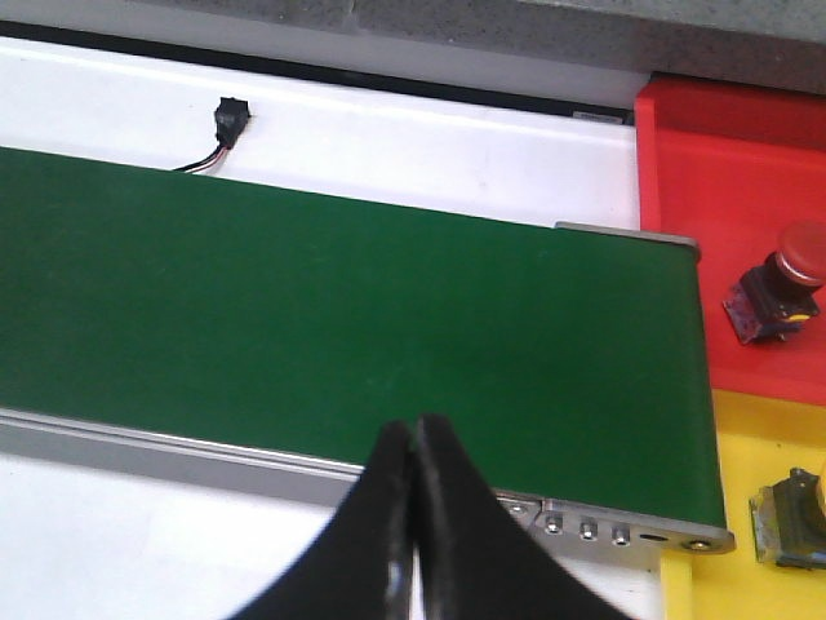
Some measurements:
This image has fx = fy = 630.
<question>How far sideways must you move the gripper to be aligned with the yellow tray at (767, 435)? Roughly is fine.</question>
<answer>19 centimeters to the right or so.</answer>
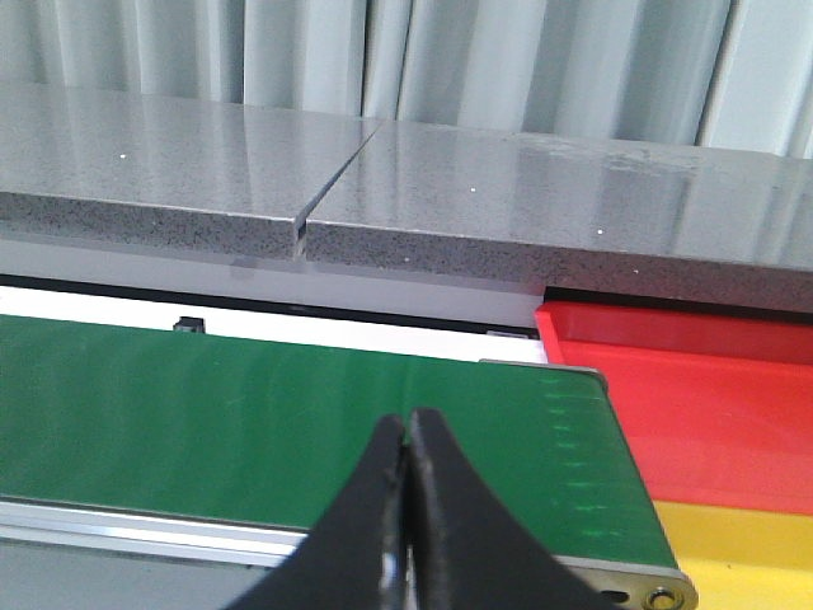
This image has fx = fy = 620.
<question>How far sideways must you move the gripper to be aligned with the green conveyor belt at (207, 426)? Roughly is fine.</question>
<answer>10 centimeters to the left or so.</answer>
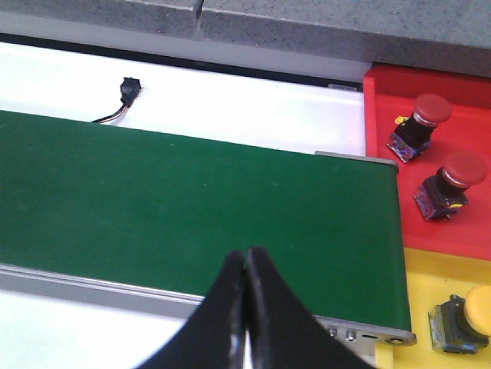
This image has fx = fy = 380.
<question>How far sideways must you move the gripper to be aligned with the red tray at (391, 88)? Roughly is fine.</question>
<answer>19 centimeters to the right or so.</answer>
